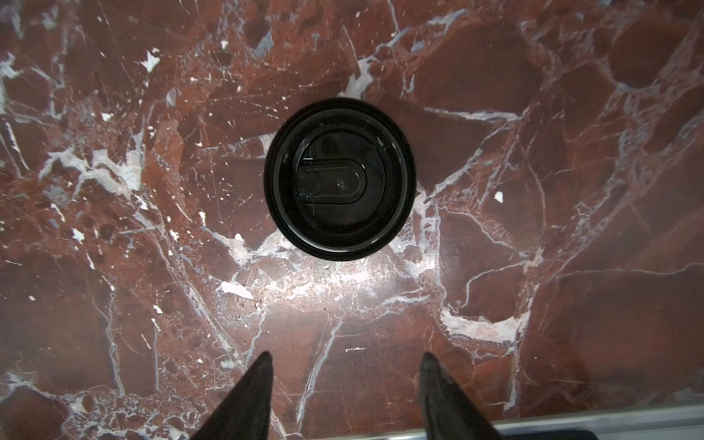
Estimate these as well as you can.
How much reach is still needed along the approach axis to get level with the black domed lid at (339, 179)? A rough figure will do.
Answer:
9 cm in the pointing direction.
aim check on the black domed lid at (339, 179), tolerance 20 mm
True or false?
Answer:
false
